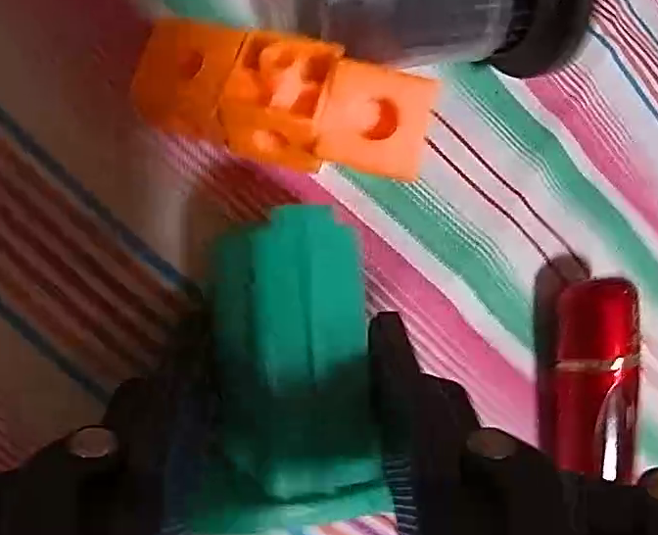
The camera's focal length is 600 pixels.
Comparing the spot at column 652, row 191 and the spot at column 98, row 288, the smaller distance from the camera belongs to the spot at column 98, row 288.
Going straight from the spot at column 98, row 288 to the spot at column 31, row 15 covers 6 cm.
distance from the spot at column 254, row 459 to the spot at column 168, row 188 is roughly 6 cm
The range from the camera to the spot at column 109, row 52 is 12 cm.
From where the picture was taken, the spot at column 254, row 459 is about 10 cm away.
